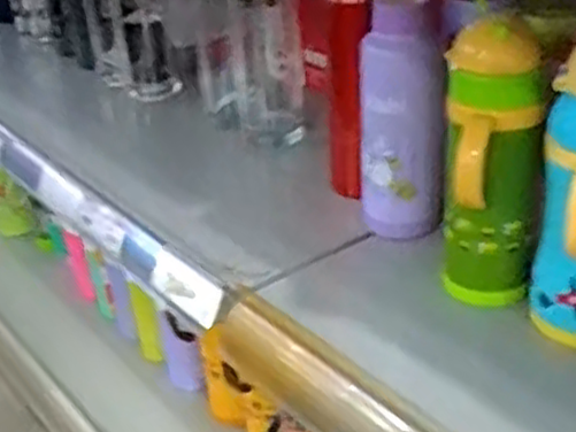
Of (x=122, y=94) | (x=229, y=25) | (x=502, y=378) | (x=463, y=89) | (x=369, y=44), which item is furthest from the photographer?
(x=122, y=94)

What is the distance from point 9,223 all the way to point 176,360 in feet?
1.648

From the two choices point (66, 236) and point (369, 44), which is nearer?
point (369, 44)

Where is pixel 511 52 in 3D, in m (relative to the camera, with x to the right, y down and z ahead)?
(0.146, -0.107, 0.562)

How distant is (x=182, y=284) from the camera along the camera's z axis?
0.715m

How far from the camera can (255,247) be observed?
940 mm

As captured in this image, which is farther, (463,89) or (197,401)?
(197,401)

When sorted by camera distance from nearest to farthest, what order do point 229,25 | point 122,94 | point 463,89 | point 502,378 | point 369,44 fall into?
point 463,89
point 369,44
point 502,378
point 229,25
point 122,94

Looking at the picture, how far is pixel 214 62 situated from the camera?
101.5 cm

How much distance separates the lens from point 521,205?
0.604 meters

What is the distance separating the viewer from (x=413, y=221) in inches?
28.55

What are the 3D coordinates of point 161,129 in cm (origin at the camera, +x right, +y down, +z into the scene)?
(-17.0, -11.6, 115.2)

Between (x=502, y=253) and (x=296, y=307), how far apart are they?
0.584ft

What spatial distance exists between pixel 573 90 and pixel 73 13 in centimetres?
92.4

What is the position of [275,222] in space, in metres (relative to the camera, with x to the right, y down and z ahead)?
(-0.014, 0.007, 0.929)

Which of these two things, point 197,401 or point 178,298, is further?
point 197,401

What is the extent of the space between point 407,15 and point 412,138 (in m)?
0.098

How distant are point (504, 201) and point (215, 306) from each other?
0.789 feet

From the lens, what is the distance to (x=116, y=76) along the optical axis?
45.01 inches

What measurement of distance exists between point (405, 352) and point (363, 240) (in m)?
0.103

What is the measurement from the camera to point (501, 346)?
0.735 meters

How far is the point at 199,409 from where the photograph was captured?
1.039 meters

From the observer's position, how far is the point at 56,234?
126.7 centimetres
